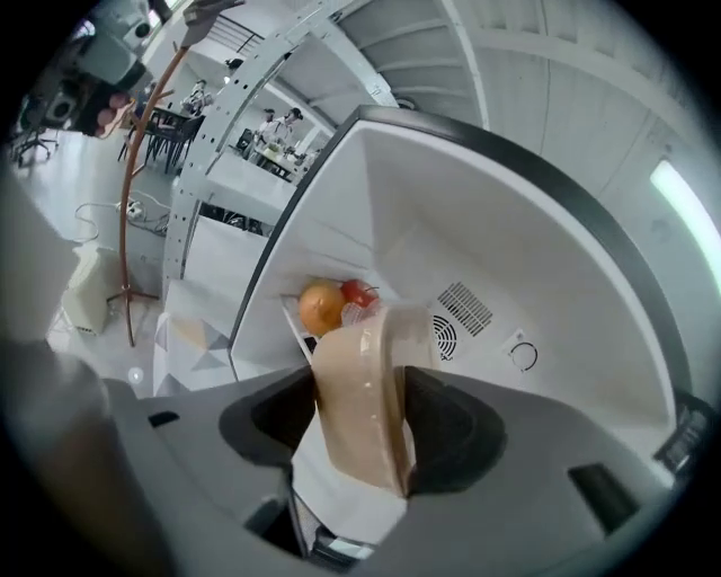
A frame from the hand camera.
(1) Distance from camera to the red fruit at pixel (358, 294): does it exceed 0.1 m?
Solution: Yes.
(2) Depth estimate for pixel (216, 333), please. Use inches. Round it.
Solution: Approximately 13 in.
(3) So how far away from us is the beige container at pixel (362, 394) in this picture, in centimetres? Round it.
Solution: Approximately 7 cm.
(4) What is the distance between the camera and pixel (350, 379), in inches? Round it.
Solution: Approximately 3 in.
